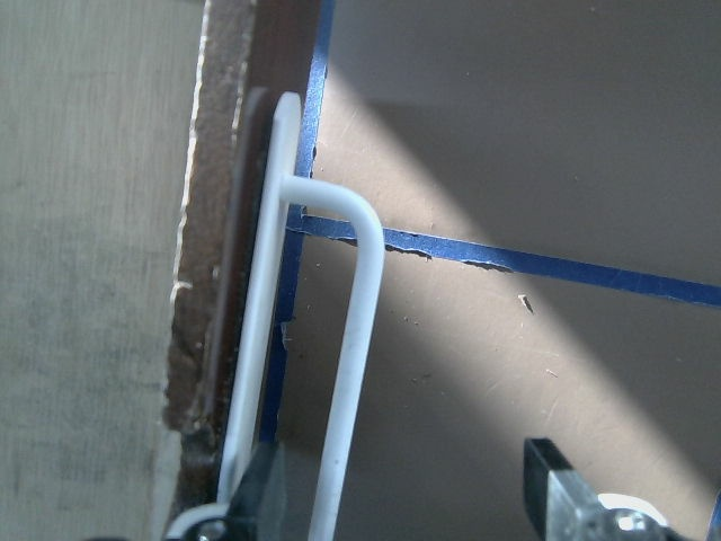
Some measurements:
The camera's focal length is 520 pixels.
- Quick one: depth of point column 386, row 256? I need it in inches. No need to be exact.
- about 11 in
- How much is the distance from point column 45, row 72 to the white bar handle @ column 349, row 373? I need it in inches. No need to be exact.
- about 5 in
